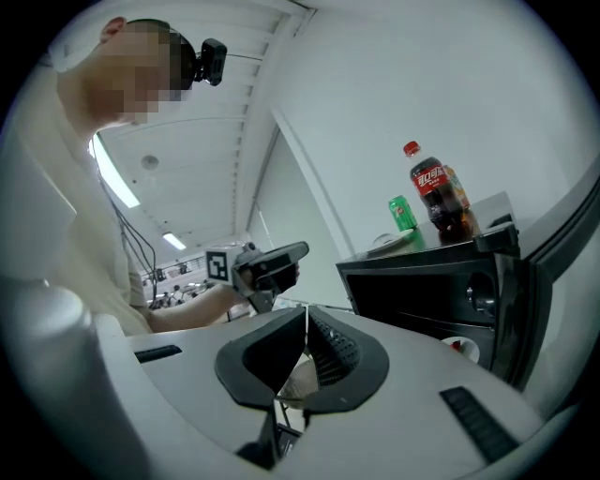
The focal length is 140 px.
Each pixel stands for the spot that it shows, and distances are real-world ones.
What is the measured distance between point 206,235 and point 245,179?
250.6 cm

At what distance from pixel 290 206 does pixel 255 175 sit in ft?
3.529

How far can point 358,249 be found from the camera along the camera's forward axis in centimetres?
78.1

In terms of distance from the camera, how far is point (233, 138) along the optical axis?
160.7cm

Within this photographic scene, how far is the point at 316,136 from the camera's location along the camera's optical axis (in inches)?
31.05

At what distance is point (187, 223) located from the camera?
2790 millimetres

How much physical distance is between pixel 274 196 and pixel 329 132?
1.334 m

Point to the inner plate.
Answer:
(465, 350)

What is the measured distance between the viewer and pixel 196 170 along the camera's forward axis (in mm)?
1757

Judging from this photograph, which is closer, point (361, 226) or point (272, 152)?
point (361, 226)

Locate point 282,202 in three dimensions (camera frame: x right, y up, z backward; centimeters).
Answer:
(-28.8, 47.2, -174.2)

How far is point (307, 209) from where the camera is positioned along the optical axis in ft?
4.470

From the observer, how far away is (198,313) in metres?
0.216

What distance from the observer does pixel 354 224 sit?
2.485ft

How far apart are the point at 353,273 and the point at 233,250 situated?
0.267 m

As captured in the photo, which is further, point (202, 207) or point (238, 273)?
point (202, 207)

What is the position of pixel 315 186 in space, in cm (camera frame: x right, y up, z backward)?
(6.6, 35.8, -89.9)
